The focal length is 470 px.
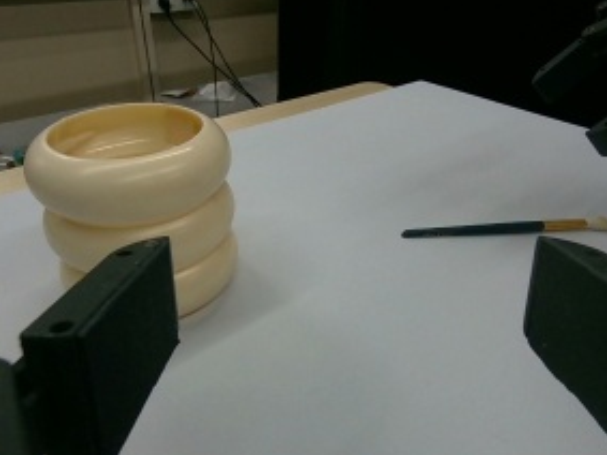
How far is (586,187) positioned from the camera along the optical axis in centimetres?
42.7

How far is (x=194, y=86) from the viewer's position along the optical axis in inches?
67.87

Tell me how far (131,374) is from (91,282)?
0.056 ft

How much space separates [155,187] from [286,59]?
1375 mm

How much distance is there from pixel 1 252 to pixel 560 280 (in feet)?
1.126

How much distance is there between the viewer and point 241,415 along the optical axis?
0.216m

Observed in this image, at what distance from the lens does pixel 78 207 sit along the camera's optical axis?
0.710ft

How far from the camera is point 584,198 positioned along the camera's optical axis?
40.7 cm

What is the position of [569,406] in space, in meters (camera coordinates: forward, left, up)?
(0.223, -0.131, -0.088)

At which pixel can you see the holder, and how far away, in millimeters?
(127, 202), 216 millimeters

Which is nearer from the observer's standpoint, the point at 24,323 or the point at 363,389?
the point at 363,389

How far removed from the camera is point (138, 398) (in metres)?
0.082

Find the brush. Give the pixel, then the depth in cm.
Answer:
(505, 228), 35.2 cm

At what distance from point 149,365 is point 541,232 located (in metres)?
0.346

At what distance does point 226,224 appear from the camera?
0.265m

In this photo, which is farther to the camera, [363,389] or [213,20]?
[213,20]

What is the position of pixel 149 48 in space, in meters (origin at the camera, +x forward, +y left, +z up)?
(1.566, 0.514, 0.598)

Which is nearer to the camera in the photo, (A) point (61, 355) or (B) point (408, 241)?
(A) point (61, 355)

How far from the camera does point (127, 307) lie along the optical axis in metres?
0.078
